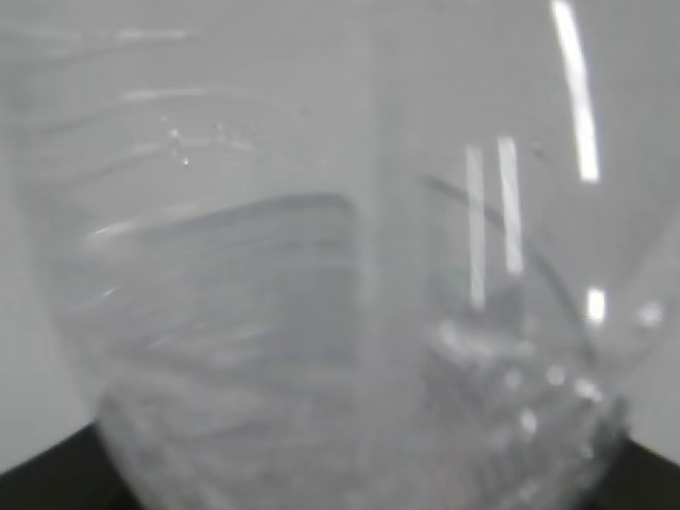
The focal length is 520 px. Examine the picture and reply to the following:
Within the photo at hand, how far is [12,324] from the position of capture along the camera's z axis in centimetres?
35.0

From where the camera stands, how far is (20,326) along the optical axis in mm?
351

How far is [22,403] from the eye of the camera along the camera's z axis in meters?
0.335

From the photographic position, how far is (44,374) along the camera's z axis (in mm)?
342
